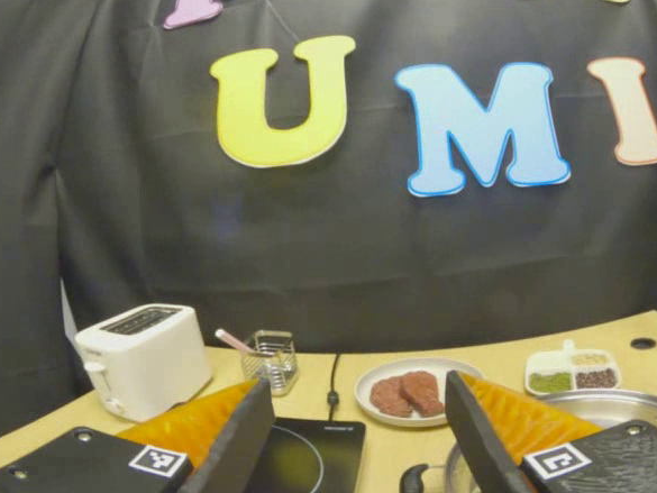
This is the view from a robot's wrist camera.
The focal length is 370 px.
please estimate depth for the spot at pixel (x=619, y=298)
69.1 cm

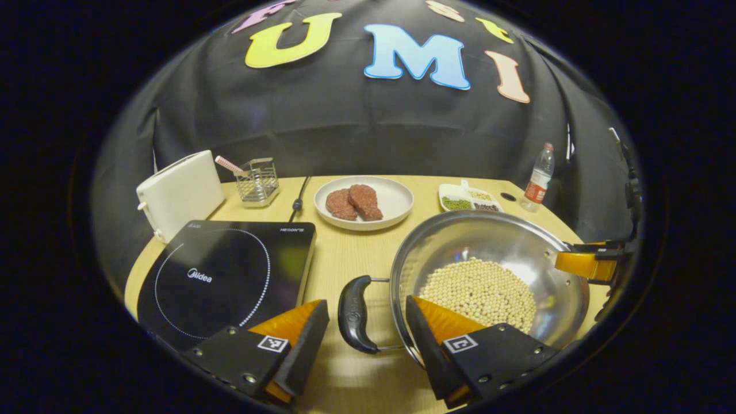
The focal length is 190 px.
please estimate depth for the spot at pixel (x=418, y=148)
59.0 cm

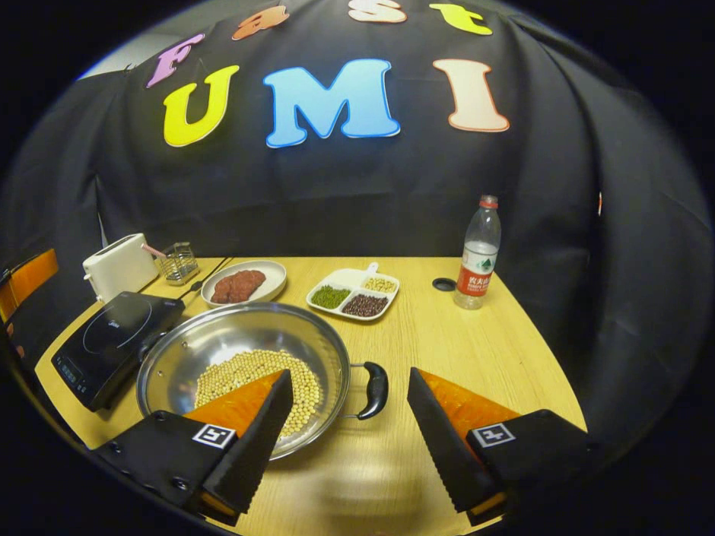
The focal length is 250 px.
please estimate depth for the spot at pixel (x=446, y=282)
54.7 cm

